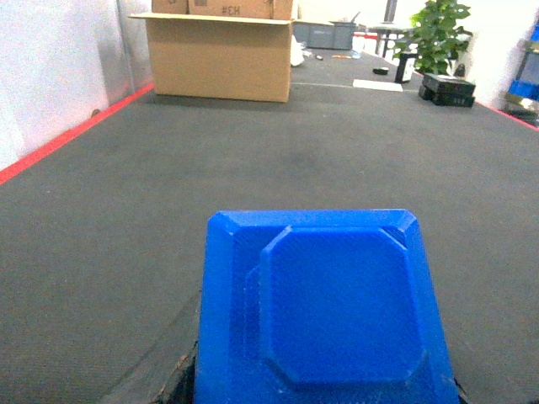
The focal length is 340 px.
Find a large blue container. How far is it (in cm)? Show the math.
Pixel: (318, 313)
Endpoints: (201, 306), (436, 306)
Size in the image = 436 − 201 = 235 px
True size ≈ 4.5 cm
Distance = focal length × true size / size in the image = 340 × 4.5 / 235 = 6.5 cm
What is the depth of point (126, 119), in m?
0.928
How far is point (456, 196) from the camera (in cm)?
63.2
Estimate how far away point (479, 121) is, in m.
1.097
